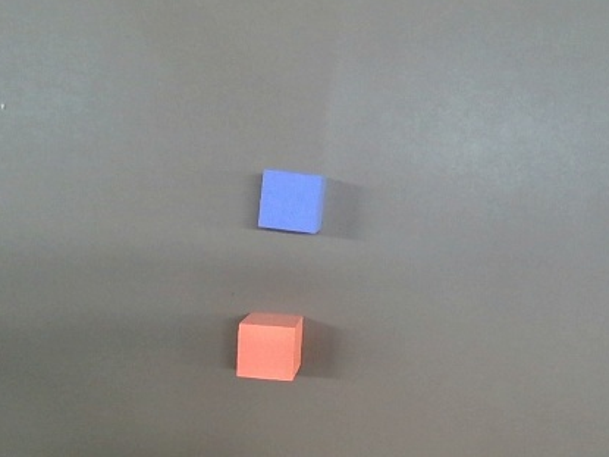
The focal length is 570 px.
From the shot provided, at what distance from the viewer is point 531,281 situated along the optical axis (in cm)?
63.0

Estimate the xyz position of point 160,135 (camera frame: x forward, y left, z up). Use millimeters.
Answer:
(682, 162, 104)

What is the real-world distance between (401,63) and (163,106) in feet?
0.895

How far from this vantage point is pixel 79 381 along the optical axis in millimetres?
723

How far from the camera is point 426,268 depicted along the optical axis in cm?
64.8

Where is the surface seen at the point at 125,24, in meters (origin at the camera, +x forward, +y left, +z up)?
(0.678, 0.197, 0.226)

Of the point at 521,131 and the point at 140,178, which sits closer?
the point at 521,131

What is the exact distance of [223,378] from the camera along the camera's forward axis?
695mm

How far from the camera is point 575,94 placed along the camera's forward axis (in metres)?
0.608

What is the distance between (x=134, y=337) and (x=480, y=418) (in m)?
0.431

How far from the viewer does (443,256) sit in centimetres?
64.4

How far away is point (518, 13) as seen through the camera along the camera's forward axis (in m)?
0.611

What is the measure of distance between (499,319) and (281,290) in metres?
0.260

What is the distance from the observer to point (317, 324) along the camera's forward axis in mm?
673

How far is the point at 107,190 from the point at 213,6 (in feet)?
0.790

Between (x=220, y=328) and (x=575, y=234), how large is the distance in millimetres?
431

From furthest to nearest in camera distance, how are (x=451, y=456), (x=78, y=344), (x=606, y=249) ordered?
1. (x=78, y=344)
2. (x=451, y=456)
3. (x=606, y=249)

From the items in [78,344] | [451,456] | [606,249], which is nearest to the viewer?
[606,249]

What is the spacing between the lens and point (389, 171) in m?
0.646

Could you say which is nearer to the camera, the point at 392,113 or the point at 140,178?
the point at 392,113

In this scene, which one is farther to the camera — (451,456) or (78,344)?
(78,344)

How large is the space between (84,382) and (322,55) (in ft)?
1.595

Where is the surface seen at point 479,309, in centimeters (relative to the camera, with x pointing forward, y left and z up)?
(64.2, -20.5, -9.4)
